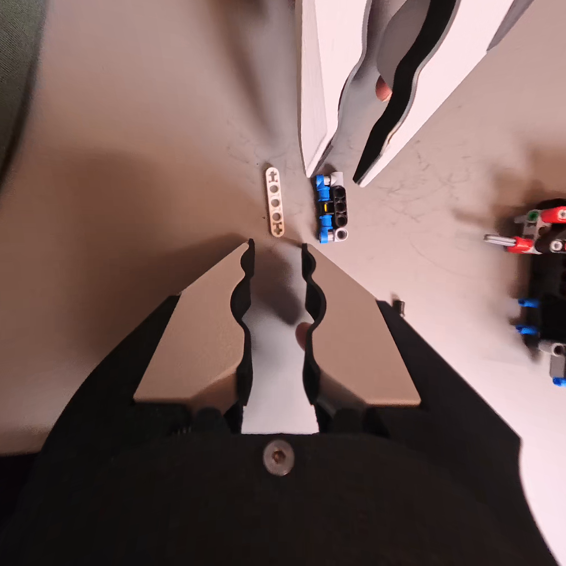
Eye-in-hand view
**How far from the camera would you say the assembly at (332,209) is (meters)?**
about 0.151 m

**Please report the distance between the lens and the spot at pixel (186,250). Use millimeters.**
about 154 mm

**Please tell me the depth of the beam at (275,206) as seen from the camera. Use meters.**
about 0.155 m

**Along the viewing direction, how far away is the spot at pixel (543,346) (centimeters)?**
about 15.5 cm

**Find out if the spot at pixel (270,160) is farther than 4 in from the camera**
yes

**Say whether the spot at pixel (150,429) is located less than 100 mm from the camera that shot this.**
yes

